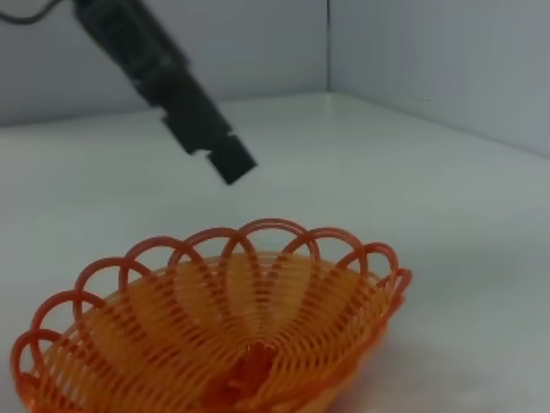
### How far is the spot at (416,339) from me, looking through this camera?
42.5 cm

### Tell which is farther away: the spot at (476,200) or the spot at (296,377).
the spot at (476,200)

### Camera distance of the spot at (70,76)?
87.2 cm

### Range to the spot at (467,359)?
40.5 cm

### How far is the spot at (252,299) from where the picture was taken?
38.8 cm

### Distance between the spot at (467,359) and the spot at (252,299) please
9.7 cm

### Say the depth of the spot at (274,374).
36.1 cm

